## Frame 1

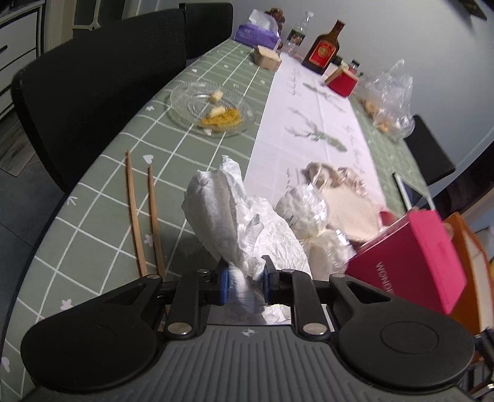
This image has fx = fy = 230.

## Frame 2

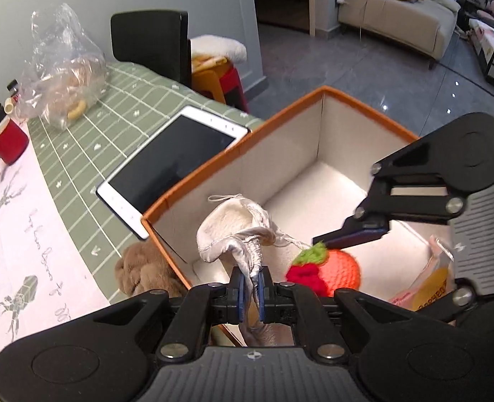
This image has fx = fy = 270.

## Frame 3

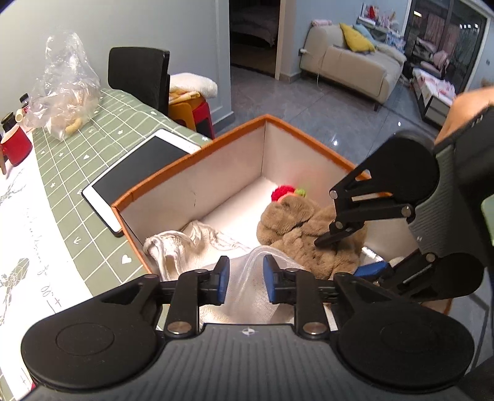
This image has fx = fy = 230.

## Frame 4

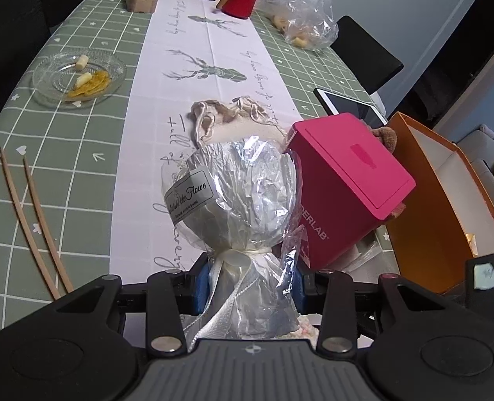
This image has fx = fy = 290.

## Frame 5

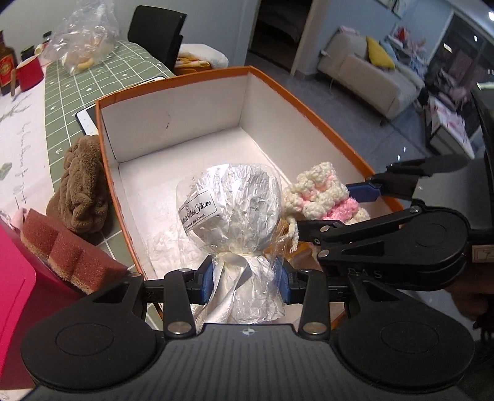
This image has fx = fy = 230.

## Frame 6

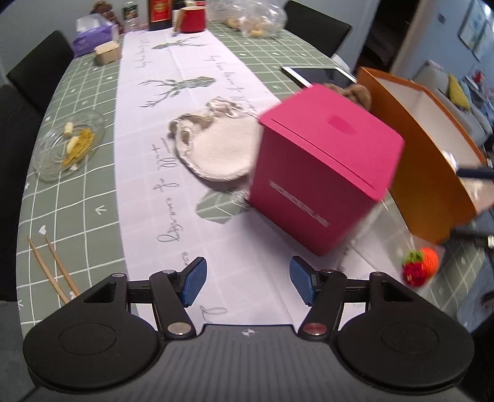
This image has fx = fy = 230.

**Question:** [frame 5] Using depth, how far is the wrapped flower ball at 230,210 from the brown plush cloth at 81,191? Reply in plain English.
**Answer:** I'd say 172 mm.

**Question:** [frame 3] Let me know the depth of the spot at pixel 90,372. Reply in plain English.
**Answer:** 34 mm, roughly.

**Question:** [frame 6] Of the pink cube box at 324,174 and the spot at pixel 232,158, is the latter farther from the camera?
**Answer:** Yes.

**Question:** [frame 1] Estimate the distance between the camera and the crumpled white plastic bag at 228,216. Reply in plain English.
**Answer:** It's roughly 133 mm from the lens.

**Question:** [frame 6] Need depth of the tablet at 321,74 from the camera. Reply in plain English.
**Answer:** I'd estimate 476 mm.

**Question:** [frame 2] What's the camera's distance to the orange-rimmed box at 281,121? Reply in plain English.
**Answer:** About 227 mm from the camera.

